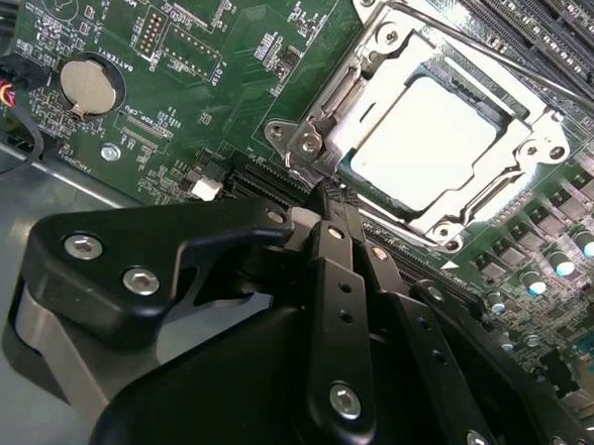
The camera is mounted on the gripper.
the spot at (458, 405) depth value = 7.1 cm.
the spot at (486, 282) compared to the spot at (379, 14), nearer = The spot at (379, 14).
the spot at (316, 144) depth estimate = 15.1 cm.
the spot at (321, 176)-the spot at (279, 299) closer to camera = The spot at (279, 299).
the spot at (155, 44) depth (from camera) = 14.2 cm.
